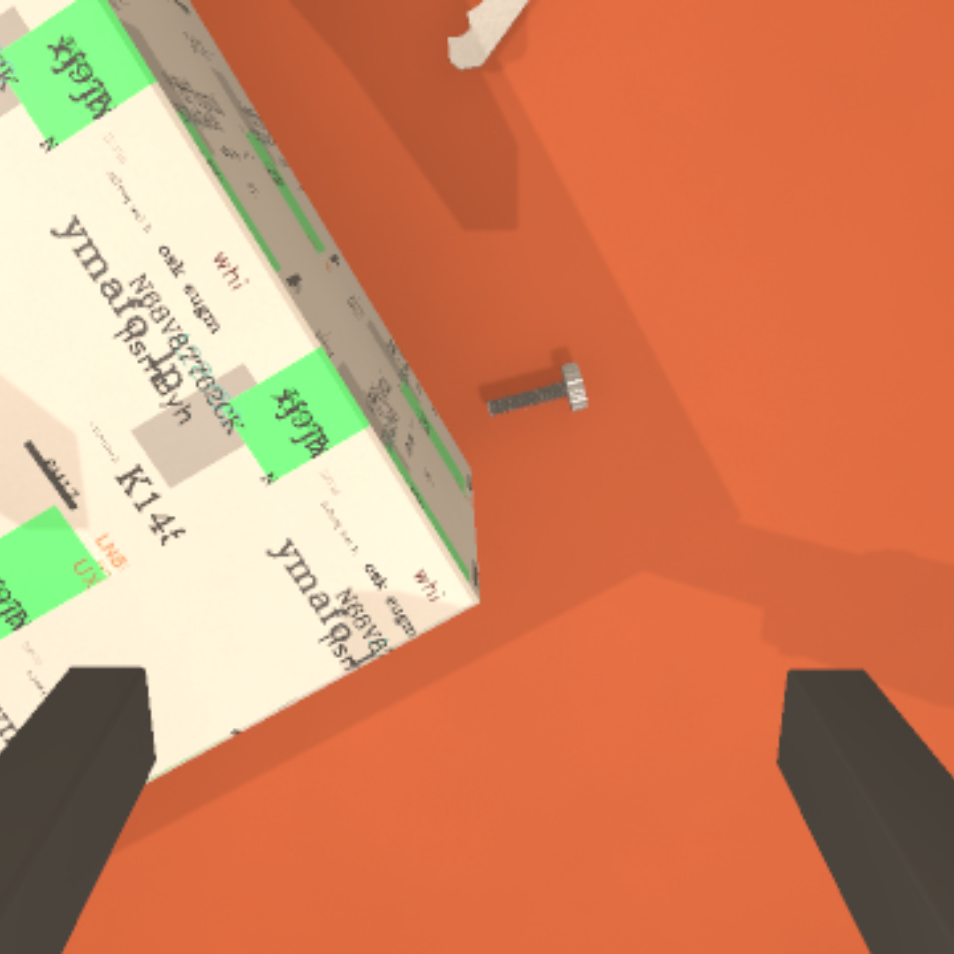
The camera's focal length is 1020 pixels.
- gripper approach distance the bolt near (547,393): 10.4cm
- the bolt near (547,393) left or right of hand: right
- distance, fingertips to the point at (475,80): 13.3cm
